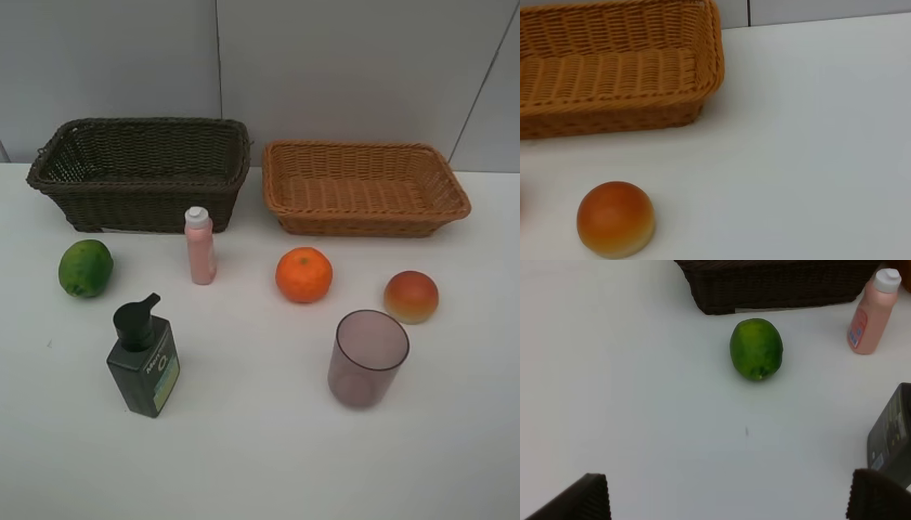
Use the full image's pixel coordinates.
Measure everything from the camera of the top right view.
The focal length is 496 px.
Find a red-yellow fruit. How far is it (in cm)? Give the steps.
Location: (615, 218)
Edges: (577, 220), (655, 220)
Span in the image = 655 - 577 = 78 px
Physical span ≈ 6.4 cm
Depth = focal length · physical span / span in the image = 496 · 6.4 / 78 = 40.7 cm
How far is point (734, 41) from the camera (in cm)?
65.2
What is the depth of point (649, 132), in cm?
54.0
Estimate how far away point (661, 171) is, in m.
0.498
